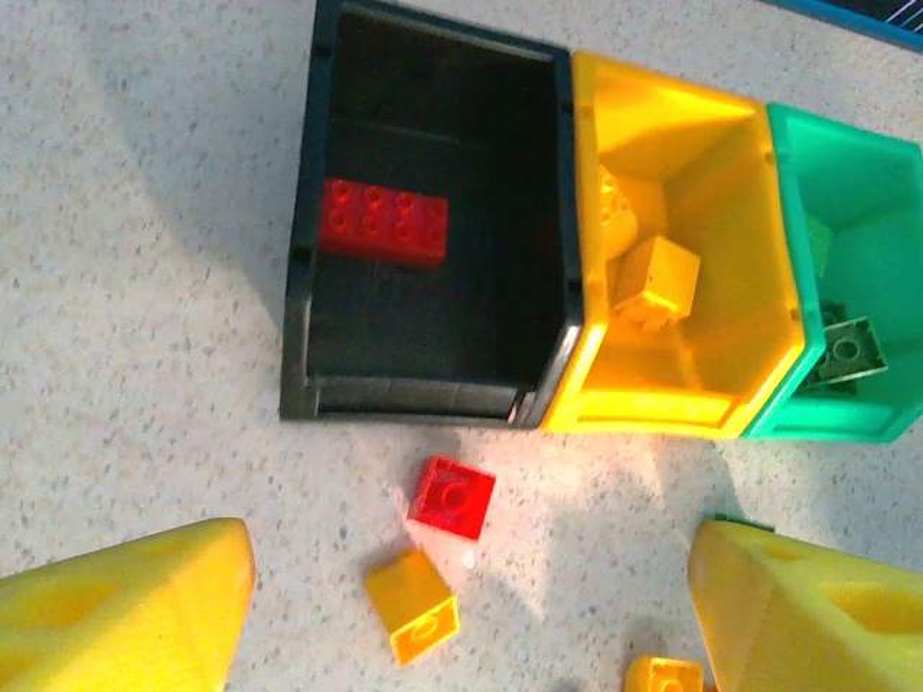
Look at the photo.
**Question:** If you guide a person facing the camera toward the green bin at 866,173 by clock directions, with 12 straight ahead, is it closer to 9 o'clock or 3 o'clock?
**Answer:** 9 o'clock

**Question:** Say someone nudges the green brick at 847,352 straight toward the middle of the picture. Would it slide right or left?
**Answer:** left

